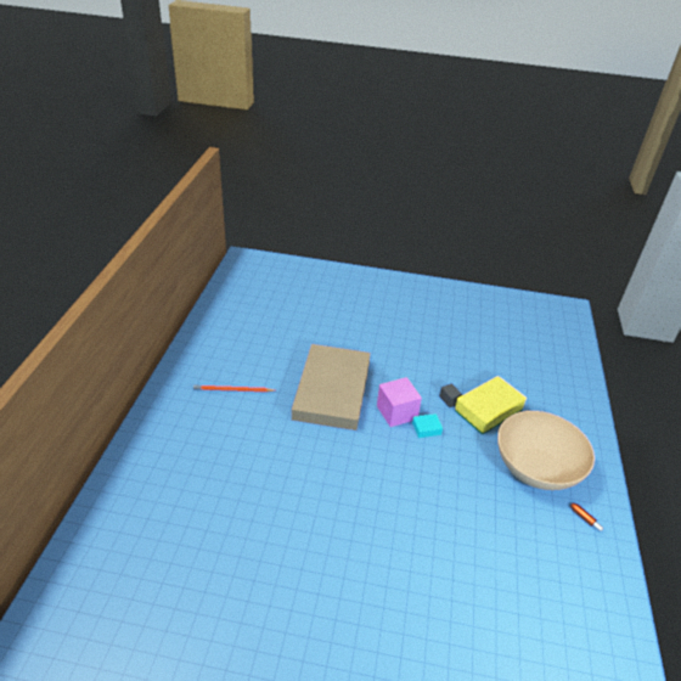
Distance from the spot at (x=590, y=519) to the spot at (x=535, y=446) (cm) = 14.9
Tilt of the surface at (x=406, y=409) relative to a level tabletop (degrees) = 89
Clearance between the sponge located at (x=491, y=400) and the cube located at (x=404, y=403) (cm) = 7.1
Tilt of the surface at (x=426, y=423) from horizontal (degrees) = 1
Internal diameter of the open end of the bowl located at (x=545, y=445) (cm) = 14.2
